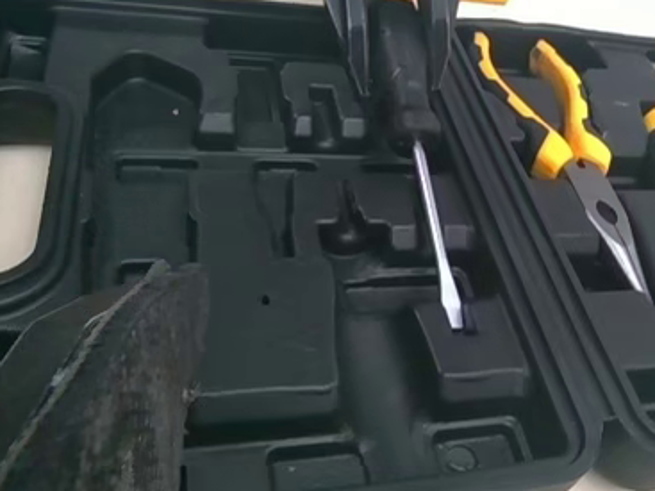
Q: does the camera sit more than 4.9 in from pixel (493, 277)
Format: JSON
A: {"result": true}
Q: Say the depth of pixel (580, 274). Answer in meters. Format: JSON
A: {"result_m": 0.246}
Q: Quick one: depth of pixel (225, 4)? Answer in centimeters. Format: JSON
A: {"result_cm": 30.5}
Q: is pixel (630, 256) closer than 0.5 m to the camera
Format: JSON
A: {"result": true}
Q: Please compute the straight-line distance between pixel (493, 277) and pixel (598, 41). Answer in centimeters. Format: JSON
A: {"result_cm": 18.3}
